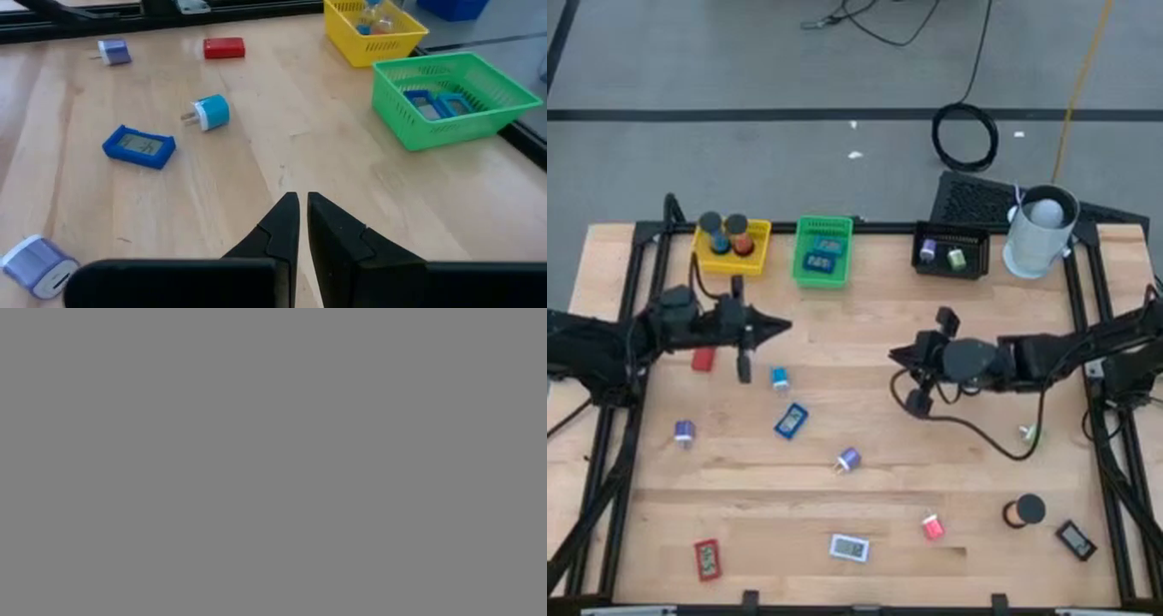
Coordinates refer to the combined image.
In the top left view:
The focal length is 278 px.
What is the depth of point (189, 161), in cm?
28.8
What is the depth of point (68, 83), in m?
0.363
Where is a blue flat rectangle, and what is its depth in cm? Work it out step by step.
Position in the image: (139, 146)
Edges: (106, 139), (171, 154)
Apparent span = sqrt((171 - 106)^2 + (154 - 139)^2) = 67 px
Real span ≈ 6.7 cm
Distance from the camera = focal length * real span / apparent span = 278 * 6.7 / 67 = 27.8 cm
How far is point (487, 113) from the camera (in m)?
0.280
